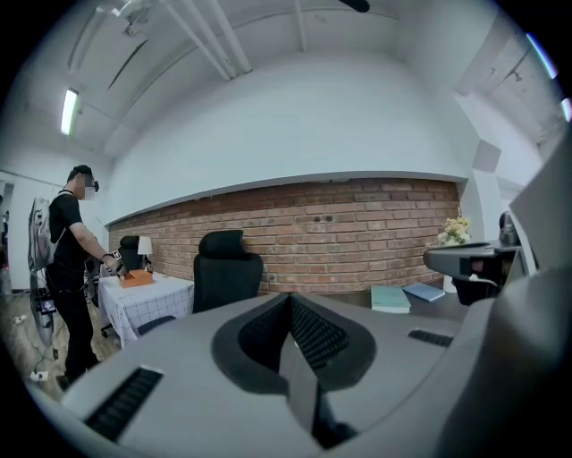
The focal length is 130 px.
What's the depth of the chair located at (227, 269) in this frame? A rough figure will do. Looks like 0.74 m.
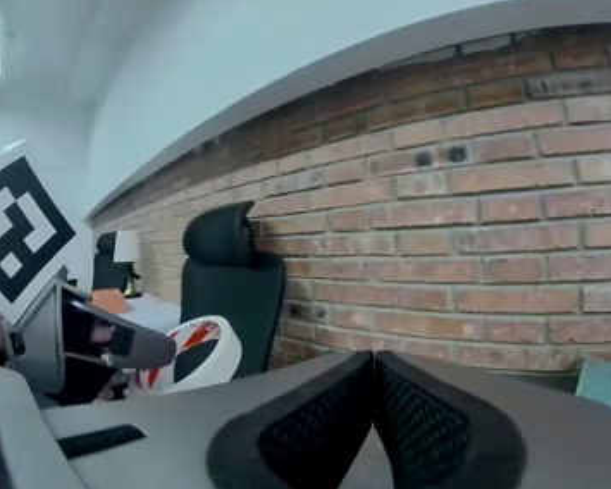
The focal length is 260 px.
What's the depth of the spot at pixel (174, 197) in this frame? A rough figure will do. Looks like 1.25 m.
